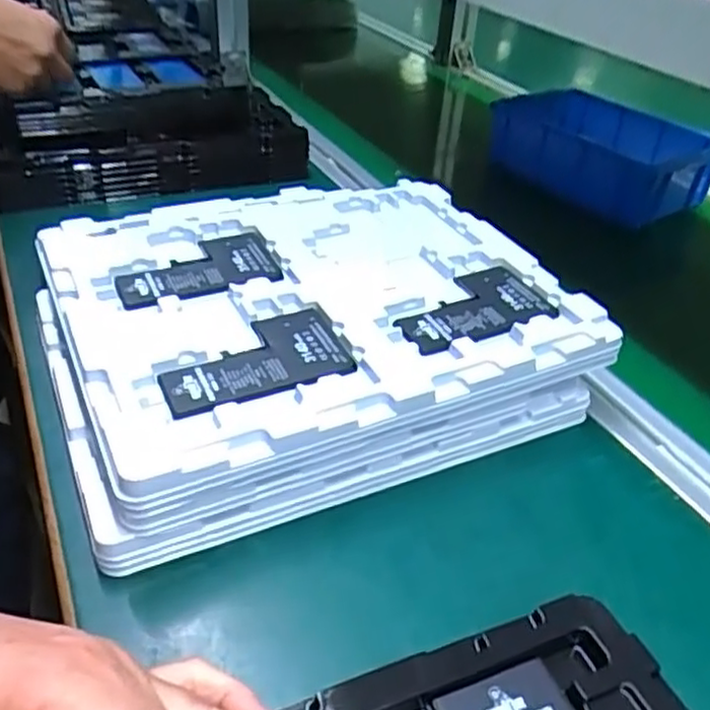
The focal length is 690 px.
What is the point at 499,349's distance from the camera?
1.243 ft

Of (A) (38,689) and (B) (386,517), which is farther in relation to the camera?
(B) (386,517)

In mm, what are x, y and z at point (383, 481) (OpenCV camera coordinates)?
(15, 66, 360)

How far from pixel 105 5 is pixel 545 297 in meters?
0.888

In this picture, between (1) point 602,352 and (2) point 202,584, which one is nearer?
(2) point 202,584

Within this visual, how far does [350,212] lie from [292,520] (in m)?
0.251

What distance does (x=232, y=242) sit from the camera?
45.2cm

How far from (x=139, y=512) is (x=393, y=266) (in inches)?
8.76

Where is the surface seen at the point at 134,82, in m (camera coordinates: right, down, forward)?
(-0.211, -0.261, 0.665)

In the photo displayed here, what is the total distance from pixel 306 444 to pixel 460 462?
102 millimetres

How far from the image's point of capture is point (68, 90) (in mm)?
600

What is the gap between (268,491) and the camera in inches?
12.76

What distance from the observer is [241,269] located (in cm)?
43.4

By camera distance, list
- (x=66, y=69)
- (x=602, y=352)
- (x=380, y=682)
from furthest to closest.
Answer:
1. (x=66, y=69)
2. (x=602, y=352)
3. (x=380, y=682)

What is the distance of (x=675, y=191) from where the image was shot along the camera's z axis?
650 millimetres

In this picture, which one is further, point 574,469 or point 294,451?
point 574,469

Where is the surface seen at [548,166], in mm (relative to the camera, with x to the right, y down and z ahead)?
(204, -198, 732)

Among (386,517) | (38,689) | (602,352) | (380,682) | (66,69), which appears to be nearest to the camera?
(38,689)

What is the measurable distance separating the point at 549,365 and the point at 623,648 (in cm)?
14.7

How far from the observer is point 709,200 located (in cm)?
69.0

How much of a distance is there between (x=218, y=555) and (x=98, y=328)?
146mm

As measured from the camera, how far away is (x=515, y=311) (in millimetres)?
406

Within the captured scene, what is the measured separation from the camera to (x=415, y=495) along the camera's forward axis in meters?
0.365
